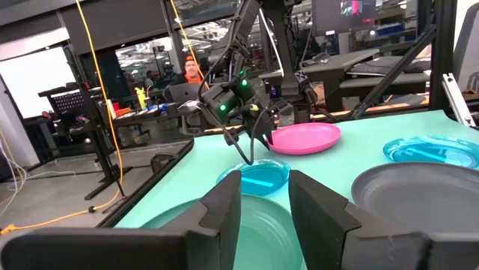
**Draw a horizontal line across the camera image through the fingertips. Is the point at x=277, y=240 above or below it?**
Below.

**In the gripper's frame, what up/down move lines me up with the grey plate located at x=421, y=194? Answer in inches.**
5.8in down.

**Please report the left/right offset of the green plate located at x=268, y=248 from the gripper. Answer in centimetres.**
2.3cm right.

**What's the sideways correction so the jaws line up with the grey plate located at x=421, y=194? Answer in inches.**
10.2in right.

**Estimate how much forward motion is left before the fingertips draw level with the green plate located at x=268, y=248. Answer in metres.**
~0.144m.

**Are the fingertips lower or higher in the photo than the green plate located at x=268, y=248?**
Higher.

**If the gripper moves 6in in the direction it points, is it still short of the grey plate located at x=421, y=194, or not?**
Yes.

